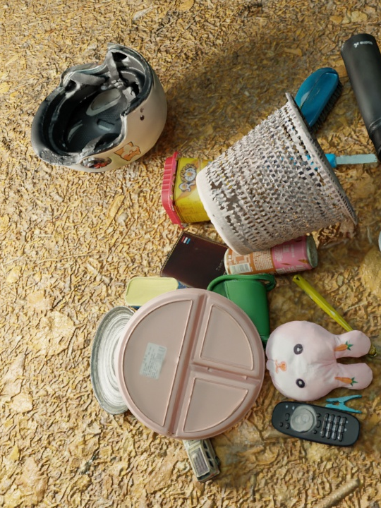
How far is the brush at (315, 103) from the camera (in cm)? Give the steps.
Edge pixels: (337, 72), (305, 120)
Physical span across the view ≈ 10.5 cm
Span in the image = sqrt((337 - 305)^2 + (120 - 72)^2) = 58 px
Focal length ≈ 650 px
Distance from the camera = focal length * physical span / span in the image = 650 * 10.5 / 58 = 117.7 cm
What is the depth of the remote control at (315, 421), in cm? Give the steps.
Edge pixels: (271, 414), (359, 432)
Physical span across the view ≈ 13.2 cm
Span in the image = sqrt((359 - 271)^2 + (432 - 414)^2) = 90 px
Distance from the camera = focal length * physical span / span in the image = 650 * 13.2 / 90 = 95.3 cm
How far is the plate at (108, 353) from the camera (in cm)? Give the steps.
Edge pixels: (116, 306), (109, 413)
Physical span across the view ≈ 17.7 cm
Span in the image = sqrt((116 - 109)^2 + (413 - 306)^2) = 107 px
Distance from the camera = focal length * physical span / span in the image = 650 * 17.7 / 107 = 107.5 cm
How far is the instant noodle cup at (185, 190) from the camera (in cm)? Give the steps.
Edge pixels: (183, 156), (181, 226)
Physical span across the view ≈ 12.4 cm
Span in the image = sqrt((183 - 181)^2 + (226 - 156)^2) = 70 px
Distance from the camera = focal length * physical span / span in the image = 650 * 12.4 / 70 = 115.1 cm
